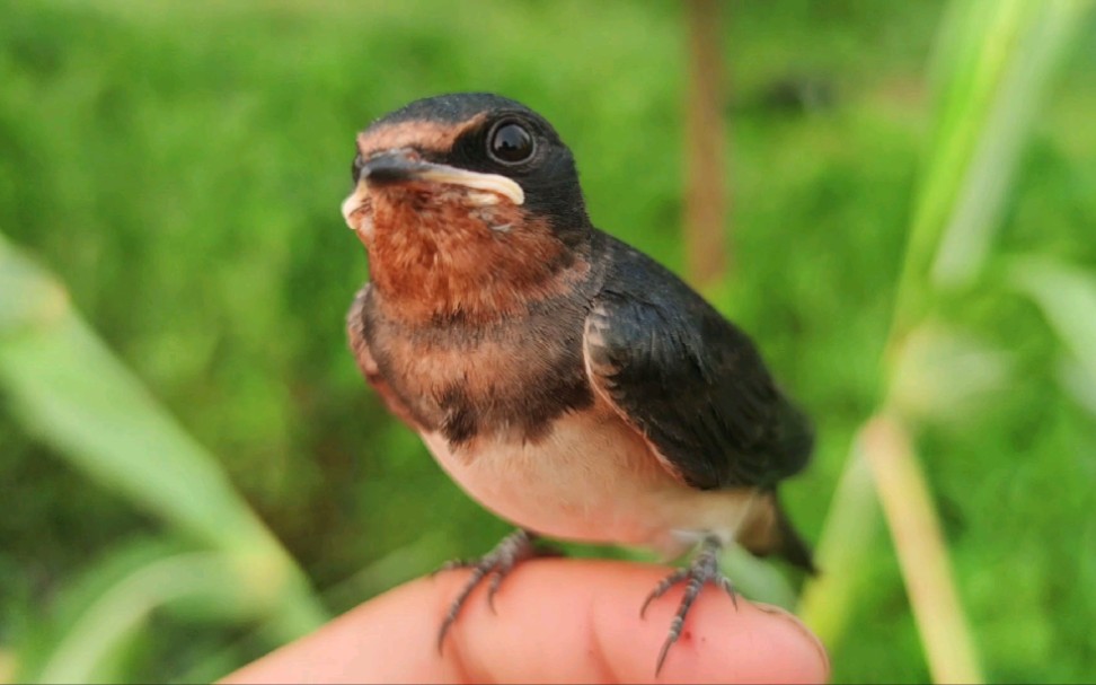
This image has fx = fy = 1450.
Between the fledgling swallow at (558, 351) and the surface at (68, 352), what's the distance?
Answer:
About 81 millimetres.
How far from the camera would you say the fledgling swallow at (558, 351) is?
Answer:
About 166 millimetres.
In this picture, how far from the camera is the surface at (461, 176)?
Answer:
About 153 millimetres.
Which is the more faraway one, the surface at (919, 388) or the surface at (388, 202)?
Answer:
The surface at (919, 388).
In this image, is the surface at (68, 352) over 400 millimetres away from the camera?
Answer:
No.
